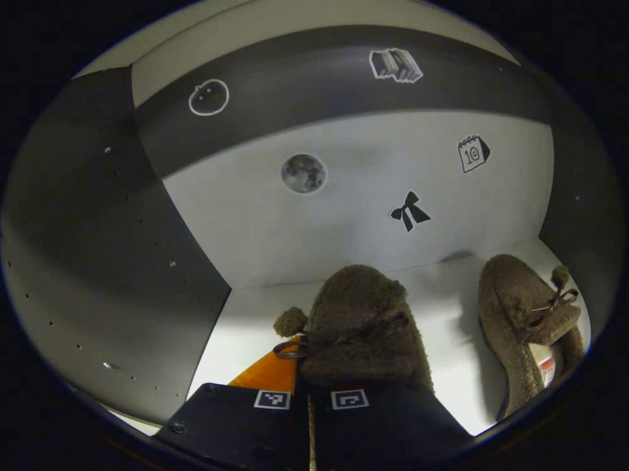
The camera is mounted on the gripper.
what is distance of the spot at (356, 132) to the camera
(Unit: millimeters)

145 mm.

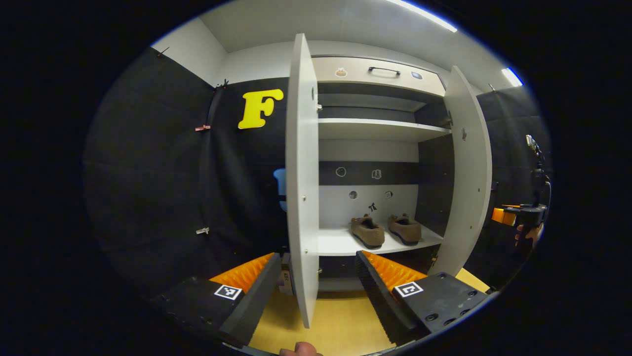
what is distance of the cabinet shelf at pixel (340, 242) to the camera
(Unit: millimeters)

497 mm.

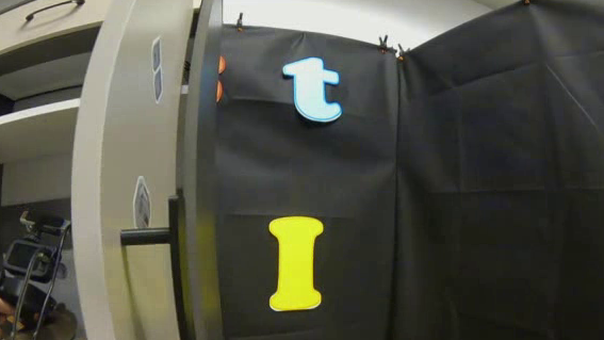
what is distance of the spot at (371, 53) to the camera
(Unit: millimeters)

1385 mm.

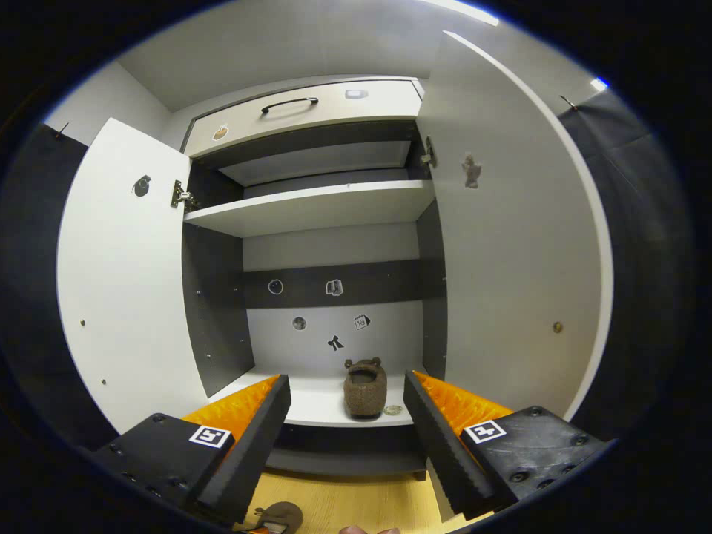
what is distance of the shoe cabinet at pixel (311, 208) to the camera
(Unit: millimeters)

439 mm.

